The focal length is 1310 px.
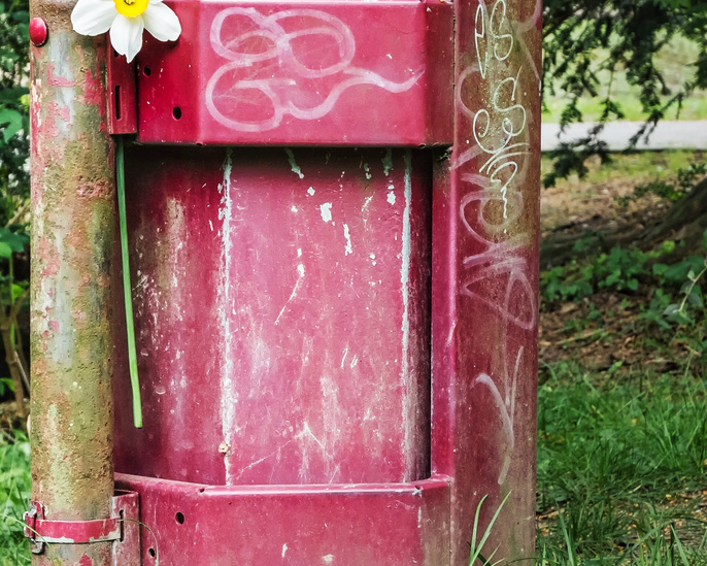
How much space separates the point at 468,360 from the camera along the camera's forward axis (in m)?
2.48

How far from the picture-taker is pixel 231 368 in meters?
2.49

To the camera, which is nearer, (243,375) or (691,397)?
(243,375)

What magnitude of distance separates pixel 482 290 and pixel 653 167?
7915 millimetres

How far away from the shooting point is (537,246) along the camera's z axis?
2.61 meters

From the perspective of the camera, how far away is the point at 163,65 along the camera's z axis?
2411 millimetres

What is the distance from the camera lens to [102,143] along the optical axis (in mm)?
2462

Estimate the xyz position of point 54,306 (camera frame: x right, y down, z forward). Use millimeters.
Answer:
(-550, 41, 2490)

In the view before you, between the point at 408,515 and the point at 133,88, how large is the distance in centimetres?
94

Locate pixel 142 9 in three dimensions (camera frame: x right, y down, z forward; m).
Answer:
(-0.37, -0.48, 2.32)

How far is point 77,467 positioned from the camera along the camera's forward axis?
2.49 m

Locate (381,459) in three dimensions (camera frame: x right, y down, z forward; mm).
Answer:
(56, 332, 2509)

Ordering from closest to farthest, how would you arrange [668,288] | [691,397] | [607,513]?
[607,513]
[691,397]
[668,288]

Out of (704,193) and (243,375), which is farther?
(704,193)

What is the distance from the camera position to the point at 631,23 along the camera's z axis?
5869 mm

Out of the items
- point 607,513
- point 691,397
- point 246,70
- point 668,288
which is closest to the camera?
point 246,70

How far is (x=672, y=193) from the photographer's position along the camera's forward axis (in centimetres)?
764

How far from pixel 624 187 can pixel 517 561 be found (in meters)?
7.04

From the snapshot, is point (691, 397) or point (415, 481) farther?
point (691, 397)

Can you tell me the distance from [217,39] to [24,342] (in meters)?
3.95

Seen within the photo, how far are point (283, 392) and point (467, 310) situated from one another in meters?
0.37

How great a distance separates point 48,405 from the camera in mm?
2506

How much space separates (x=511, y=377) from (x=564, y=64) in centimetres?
397
